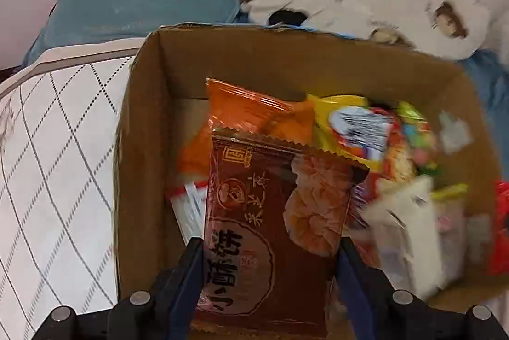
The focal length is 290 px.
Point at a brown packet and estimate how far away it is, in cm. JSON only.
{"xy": [278, 197], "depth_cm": 10.4}
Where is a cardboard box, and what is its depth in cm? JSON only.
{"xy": [285, 64], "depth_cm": 26.7}
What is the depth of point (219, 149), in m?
0.105
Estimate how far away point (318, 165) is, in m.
0.106
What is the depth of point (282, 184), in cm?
10.5
